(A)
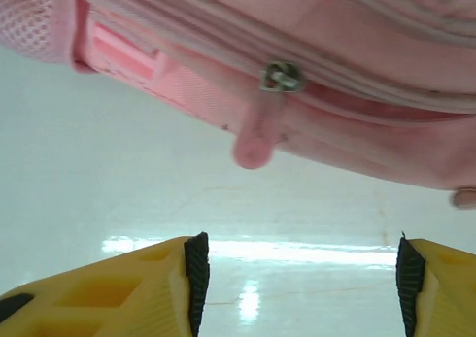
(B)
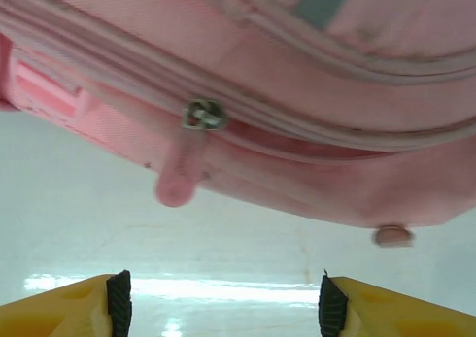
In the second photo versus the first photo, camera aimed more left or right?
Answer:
right
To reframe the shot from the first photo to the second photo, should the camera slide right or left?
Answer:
right
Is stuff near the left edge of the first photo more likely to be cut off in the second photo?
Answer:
yes
